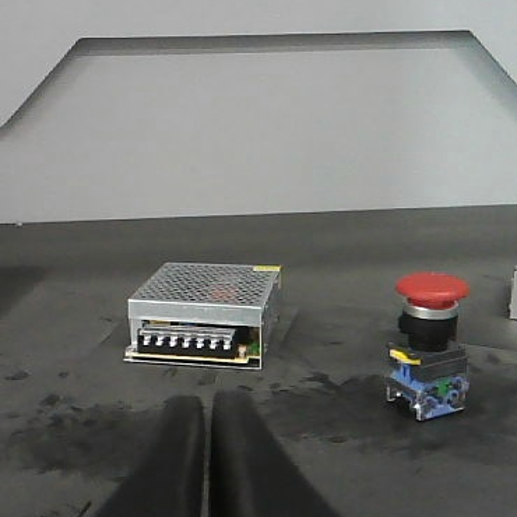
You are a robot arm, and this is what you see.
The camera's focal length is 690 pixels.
Question: Left or right: which way must the jaws travel to line up with the red-capped button at (426, 289)?
Answer: right

Question: How far ahead, along the approach direction, is the red-capped button at (426, 289) from the gripper fingers? Answer in inches.
Answer: 9.7

